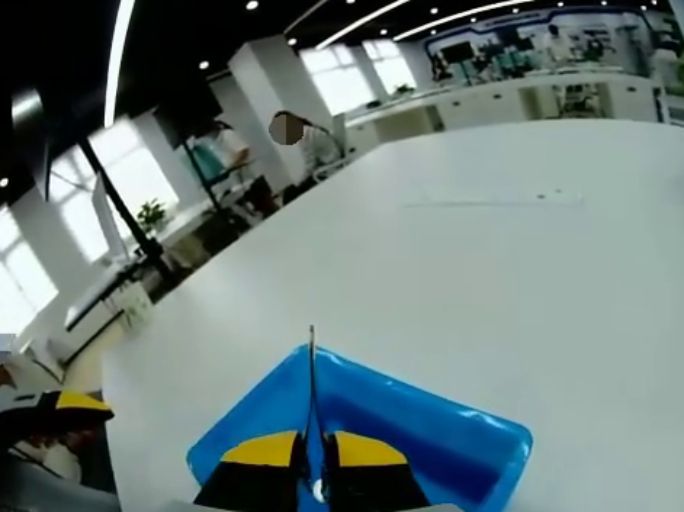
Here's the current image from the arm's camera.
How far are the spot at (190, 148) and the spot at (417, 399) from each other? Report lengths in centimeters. 195.2 cm
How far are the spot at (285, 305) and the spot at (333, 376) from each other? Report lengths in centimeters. 19.6 cm
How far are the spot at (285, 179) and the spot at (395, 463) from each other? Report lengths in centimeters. 461.2 cm
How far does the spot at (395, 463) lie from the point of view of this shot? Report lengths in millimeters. 73 mm
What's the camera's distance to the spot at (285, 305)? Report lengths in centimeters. 38.2 cm
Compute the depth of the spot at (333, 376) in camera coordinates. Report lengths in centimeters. 20.0 cm
